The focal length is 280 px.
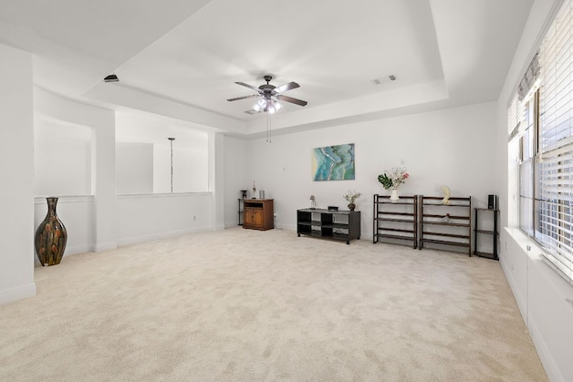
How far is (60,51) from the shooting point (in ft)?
9.14

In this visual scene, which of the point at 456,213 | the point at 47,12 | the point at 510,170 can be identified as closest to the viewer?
the point at 47,12

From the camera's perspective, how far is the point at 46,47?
2.72 m

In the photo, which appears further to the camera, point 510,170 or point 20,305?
point 510,170

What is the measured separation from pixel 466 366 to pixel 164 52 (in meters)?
4.17

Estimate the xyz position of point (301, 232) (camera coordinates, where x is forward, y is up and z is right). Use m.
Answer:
(6.04, -0.89, 0.33)

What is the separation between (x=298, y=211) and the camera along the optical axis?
605 cm

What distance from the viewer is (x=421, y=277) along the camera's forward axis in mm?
3331

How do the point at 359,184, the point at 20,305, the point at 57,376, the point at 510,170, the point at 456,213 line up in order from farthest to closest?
the point at 359,184 → the point at 456,213 → the point at 510,170 → the point at 20,305 → the point at 57,376

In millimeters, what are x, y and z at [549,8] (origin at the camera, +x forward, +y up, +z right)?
(1764, 1166, 1683)

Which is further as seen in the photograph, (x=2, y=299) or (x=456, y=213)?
(x=456, y=213)

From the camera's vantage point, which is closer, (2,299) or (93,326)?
(93,326)

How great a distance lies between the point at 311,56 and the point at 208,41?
1.26 metres

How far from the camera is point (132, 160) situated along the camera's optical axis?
9.33m

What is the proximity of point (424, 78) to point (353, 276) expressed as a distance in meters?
3.19

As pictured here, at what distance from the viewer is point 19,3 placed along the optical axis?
6.67 ft

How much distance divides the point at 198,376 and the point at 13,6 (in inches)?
115

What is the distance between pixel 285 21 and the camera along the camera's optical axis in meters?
2.78

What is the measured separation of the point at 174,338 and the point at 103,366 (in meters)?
0.44

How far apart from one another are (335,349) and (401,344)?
473mm

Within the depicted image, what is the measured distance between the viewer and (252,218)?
7033 millimetres

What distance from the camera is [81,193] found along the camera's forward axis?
825 cm

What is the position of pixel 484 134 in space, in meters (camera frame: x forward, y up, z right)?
(4.54, 0.93, 3.24)
